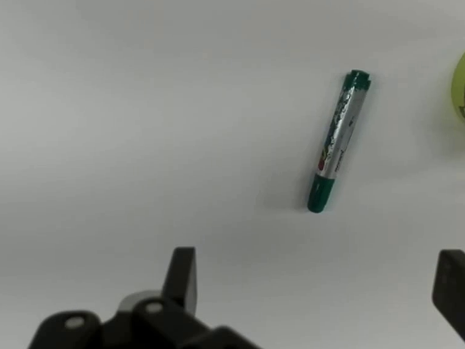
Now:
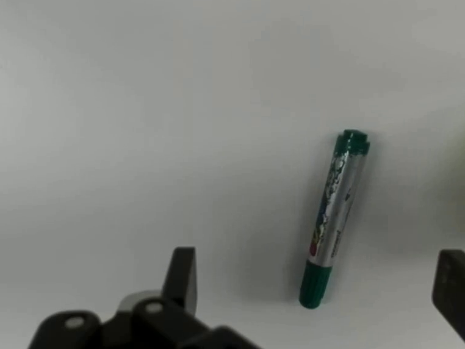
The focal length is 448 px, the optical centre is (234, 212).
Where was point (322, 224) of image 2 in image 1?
[330, 145]
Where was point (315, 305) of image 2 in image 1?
[319, 209]
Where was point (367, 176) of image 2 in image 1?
[366, 107]
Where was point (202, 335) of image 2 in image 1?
on the gripper
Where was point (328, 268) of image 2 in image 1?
[332, 180]
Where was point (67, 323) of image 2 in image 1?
on the gripper
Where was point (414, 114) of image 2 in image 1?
[406, 58]
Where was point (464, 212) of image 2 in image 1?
[439, 139]
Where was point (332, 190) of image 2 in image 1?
[339, 117]
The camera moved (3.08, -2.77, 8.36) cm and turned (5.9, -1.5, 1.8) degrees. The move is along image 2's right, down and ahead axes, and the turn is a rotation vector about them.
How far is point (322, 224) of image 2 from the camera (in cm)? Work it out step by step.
Same point in image 1: (330, 145)
Lens distortion: small
Corrected for the turn = (330, 145) rotated by (-5.9, 1.5, -1.8) degrees = (340, 188)
Disparity in y = 188 − 224 = -36 px
Pixels from centre = 188 − 212 = -24 px
Depth = (focal length × move down − pixels from centre × move ahead) / disparity = (448 × (-2.77) − (-24) × 8.36) / (-36) = (-1240.96 − (-200.64)) / (-36) = -1040.32 / (-36) = 28.9 cm
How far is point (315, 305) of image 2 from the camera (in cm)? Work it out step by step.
Same point in image 1: (319, 209)
Lens distortion: small
Corrected for the turn = (319, 209) rotated by (-5.9, 1.5, -1.8) degrees = (332, 252)
Disparity in y = 252 − 305 = -53 px
Pixels from centre = 252 − 212 = 40 px
Depth = (focal length × move down − pixels from centre × move ahead) / disparity = (448 × (-2.77) − 40 × 8.36) / (-53) = (-1240.96 − 334.4) / (-53) = -1575.36 / (-53) = 29.7 cm
